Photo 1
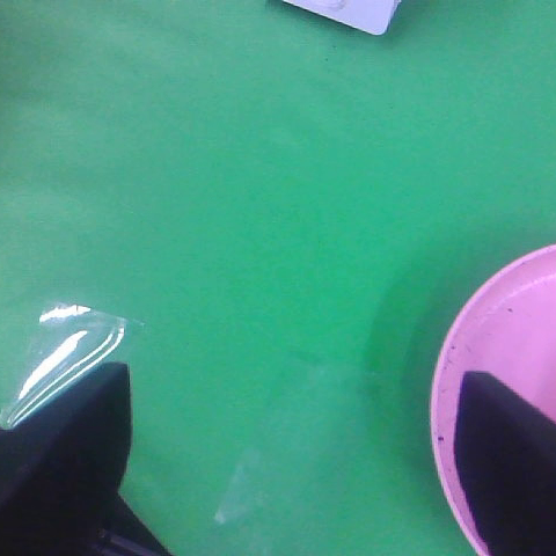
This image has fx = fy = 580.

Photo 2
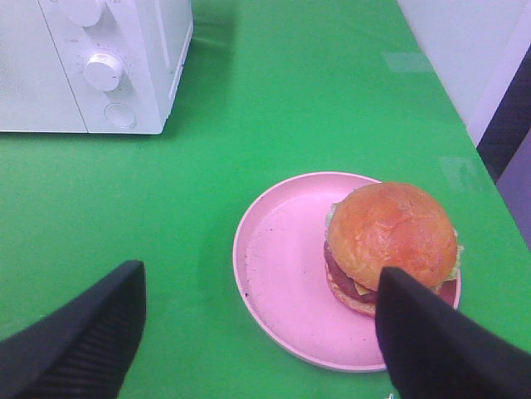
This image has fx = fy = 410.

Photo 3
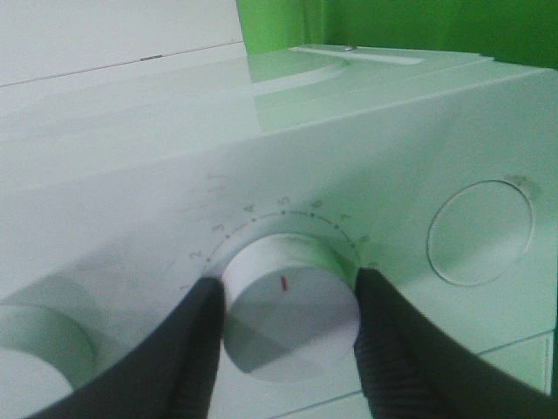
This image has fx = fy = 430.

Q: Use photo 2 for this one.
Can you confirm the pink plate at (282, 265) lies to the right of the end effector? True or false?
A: True
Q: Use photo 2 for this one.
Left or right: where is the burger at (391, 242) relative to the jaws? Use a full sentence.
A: Compared with the jaws, the burger at (391, 242) is off to the right.
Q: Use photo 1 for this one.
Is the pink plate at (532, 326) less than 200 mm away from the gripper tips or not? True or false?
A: False
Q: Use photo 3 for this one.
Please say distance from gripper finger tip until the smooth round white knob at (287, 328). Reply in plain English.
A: Distance from the fingertips to the smooth round white knob at (287, 328): 11 mm.
